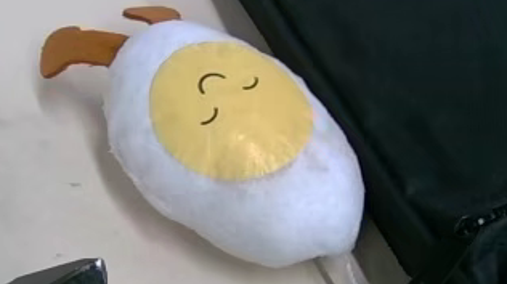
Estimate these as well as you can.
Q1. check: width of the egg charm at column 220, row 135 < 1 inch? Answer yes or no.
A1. no

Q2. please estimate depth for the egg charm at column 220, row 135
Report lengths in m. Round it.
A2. 0.18 meters

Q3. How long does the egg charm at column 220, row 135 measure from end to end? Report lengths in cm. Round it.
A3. 9 centimeters

